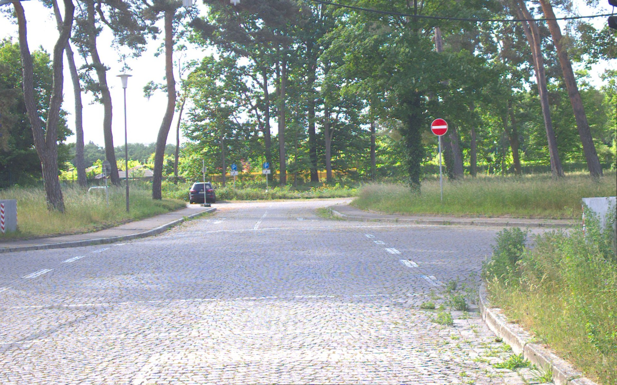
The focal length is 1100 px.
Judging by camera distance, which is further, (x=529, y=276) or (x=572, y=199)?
(x=572, y=199)

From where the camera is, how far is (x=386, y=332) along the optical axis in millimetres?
10808

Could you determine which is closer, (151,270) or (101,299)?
(101,299)

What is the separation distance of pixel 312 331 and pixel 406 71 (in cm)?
3265

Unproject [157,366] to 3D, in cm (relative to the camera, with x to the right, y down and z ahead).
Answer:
(-119, 142, 882)

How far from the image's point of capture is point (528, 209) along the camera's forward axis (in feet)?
113

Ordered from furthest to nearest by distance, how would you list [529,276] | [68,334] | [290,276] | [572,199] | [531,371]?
[572,199], [290,276], [529,276], [68,334], [531,371]

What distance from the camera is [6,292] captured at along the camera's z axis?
51.0 ft

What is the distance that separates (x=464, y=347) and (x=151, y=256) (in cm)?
1237

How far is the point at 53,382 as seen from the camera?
329 inches

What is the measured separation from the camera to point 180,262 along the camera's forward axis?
19.6m

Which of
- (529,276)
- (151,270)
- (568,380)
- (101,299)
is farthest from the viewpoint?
(151,270)

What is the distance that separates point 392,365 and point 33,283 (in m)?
9.28

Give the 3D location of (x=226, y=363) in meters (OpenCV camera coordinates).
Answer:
(-0.65, 1.43, 9.04)

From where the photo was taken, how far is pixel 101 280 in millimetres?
16909

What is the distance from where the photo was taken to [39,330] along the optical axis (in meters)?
11.4

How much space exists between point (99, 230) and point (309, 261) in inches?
588

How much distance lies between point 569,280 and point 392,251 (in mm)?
11128

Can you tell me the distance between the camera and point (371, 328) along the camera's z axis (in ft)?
35.9

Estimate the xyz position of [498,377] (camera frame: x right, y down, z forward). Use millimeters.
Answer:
(1498, 1462, 8571)

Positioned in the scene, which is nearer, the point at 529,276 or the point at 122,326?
the point at 122,326

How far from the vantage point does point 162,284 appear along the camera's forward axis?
16.0m

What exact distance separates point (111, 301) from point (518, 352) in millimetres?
6065
